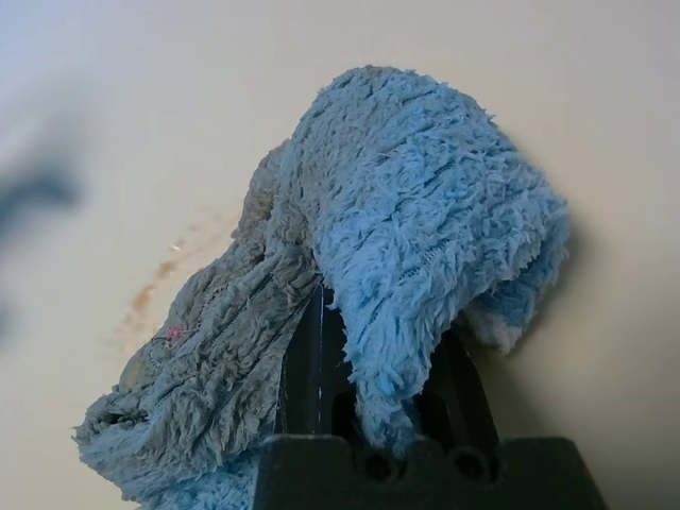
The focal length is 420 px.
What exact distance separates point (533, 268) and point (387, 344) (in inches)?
1.81

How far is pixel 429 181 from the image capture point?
3.45 inches

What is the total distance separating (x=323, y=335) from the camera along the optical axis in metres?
0.087

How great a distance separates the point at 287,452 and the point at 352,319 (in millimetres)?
29

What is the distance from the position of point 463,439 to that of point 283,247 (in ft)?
0.227

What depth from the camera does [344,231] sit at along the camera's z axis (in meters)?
0.093

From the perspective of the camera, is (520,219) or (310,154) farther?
(310,154)

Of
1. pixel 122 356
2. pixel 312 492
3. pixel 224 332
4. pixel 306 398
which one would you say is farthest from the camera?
pixel 122 356

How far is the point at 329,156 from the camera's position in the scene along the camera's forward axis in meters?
0.113

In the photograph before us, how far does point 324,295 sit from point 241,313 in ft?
0.092

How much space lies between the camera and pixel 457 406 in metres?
0.076

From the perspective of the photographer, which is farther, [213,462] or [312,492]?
[213,462]

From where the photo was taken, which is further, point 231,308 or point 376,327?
point 231,308

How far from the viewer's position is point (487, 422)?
74 mm

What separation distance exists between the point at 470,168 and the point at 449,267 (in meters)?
0.023

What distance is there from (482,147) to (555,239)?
0.027 meters

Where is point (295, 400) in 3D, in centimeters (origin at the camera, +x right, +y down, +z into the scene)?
(-0.7, 2.7, 7.8)

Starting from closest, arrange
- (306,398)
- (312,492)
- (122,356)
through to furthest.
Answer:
(312,492) < (306,398) < (122,356)

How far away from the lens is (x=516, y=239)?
8.4 centimetres

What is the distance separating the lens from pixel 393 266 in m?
0.080

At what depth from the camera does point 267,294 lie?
0.372 ft

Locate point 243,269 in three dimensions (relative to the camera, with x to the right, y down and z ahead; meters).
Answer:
(-0.027, 0.004, 0.126)

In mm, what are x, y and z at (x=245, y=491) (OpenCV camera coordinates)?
(-22, 59, 104)
